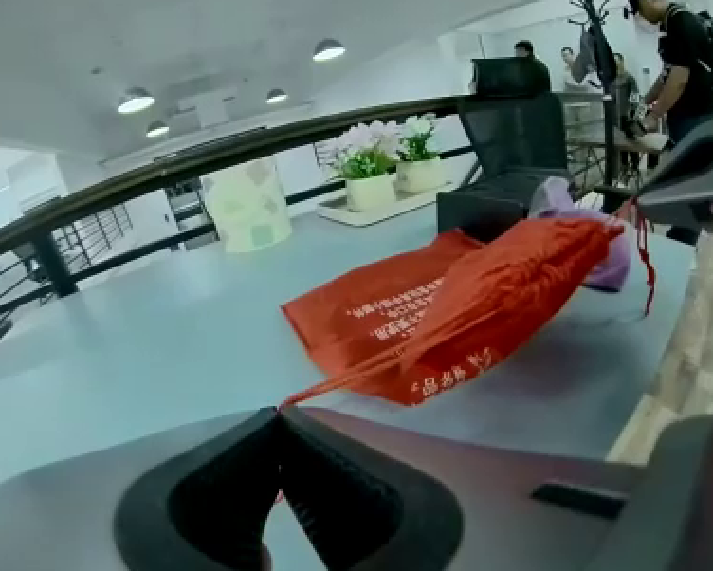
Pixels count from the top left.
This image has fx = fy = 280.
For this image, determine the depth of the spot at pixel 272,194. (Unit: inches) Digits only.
22.1

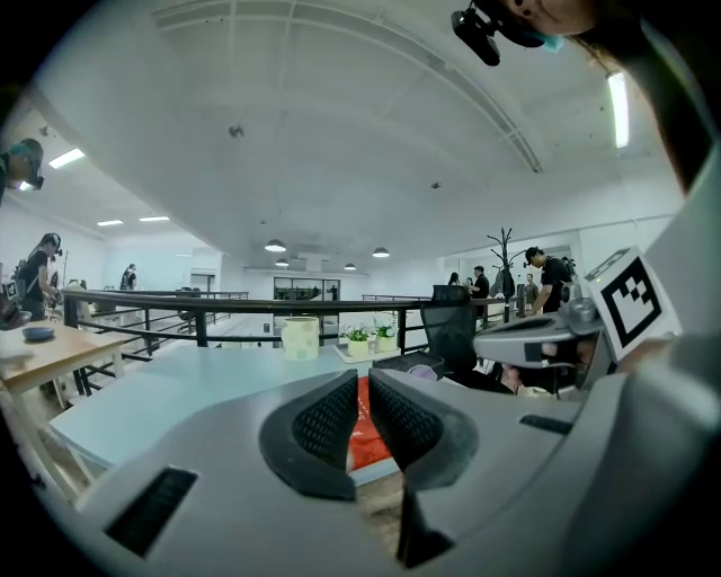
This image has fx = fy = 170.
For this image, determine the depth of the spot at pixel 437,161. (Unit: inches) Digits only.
101.3

